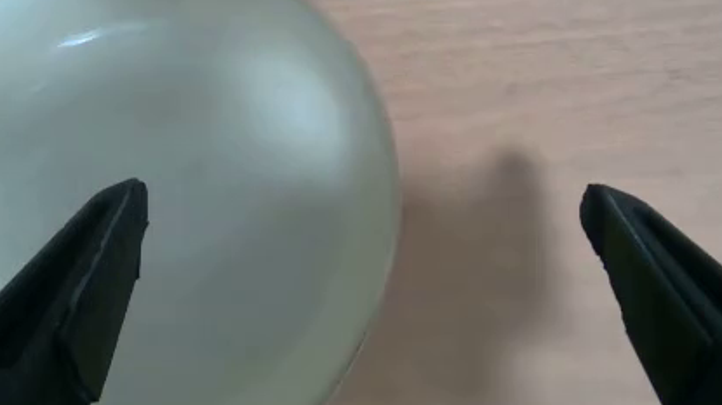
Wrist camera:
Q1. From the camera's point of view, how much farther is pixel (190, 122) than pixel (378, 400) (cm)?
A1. ~2.8 cm

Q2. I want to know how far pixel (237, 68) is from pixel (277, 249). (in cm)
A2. ~6.0 cm

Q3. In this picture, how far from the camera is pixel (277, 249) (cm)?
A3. ~15.7 cm

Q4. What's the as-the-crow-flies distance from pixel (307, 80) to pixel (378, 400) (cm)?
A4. ~9.5 cm

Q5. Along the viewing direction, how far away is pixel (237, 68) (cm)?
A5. ~17.7 cm

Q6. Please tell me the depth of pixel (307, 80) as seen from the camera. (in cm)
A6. ~17.5 cm

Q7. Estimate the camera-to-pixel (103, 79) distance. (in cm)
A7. ~17.8 cm

